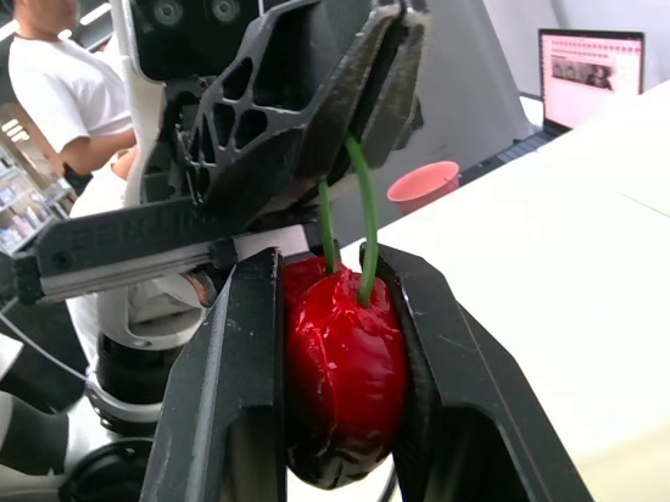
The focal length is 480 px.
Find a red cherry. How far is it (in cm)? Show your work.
Location: (346, 361)
Opposite edges: (347, 269), (347, 484)
Size in pixels = 484 - 269 = 215 px
Actual size ≈ 3.1 cm
Depth = focal length * actual size / size in pixels = 480 * 3.1 / 215 = 6.9 cm
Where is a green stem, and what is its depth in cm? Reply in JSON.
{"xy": [351, 145], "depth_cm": 7.3}
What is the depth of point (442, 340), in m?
0.063
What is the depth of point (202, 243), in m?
0.117
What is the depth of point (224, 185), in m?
0.095
